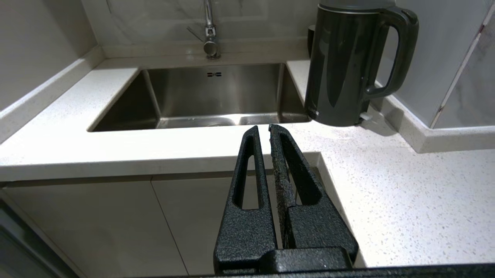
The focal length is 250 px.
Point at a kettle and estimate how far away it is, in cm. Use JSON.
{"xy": [354, 21], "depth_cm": 39.2}
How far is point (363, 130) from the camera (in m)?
0.491
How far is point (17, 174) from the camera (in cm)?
45.4
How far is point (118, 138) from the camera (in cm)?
49.4
